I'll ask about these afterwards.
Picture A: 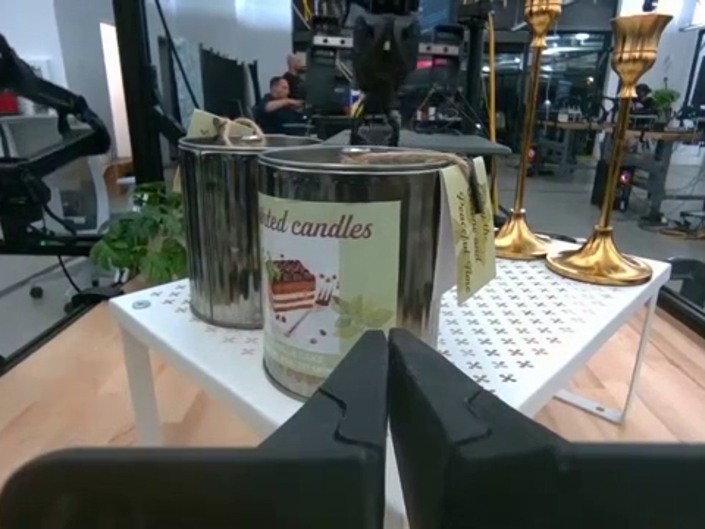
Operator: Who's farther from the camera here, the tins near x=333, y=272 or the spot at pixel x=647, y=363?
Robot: The spot at pixel x=647, y=363
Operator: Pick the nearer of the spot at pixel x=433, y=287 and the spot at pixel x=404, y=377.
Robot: The spot at pixel x=404, y=377
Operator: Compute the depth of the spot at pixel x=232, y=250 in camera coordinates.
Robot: 22.4 cm
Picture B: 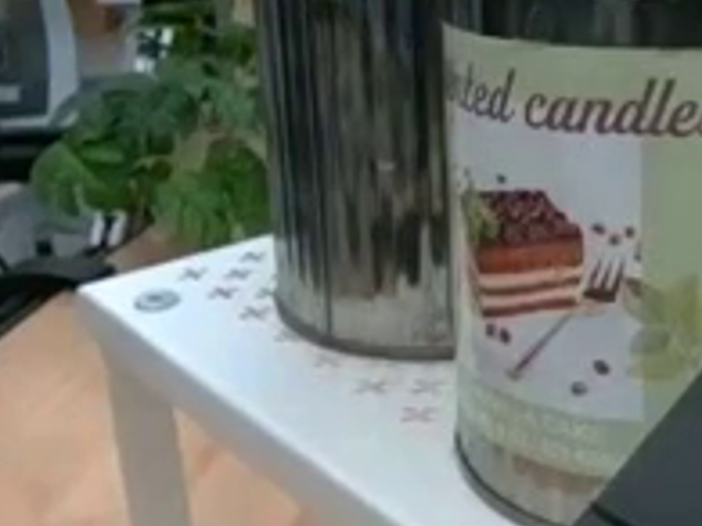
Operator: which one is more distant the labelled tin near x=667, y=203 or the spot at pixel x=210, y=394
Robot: The spot at pixel x=210, y=394
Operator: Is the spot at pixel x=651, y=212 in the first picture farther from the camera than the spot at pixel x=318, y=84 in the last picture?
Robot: Yep
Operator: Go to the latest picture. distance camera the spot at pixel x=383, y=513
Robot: 19.6 cm
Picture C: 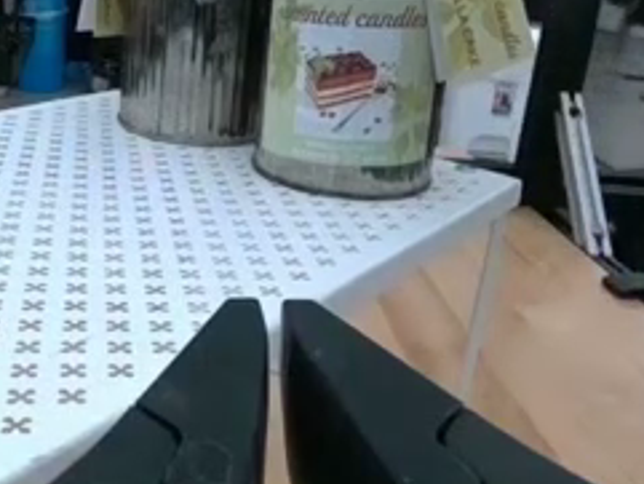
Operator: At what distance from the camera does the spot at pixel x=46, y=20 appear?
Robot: 311.6 cm
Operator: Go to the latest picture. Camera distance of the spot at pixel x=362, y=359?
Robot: 8.7 cm
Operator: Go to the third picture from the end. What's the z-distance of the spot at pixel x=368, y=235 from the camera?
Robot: 15.6 cm
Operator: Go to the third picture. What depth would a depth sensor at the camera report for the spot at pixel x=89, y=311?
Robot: 22.7 cm
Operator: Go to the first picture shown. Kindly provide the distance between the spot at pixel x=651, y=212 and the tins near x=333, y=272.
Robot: 507.7 cm
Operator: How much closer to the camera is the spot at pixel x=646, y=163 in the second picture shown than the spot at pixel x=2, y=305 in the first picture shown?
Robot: 237.2 cm
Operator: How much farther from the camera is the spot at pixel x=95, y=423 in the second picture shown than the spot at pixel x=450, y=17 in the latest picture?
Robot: 21.4 cm
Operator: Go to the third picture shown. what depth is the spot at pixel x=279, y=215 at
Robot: 31.6 cm
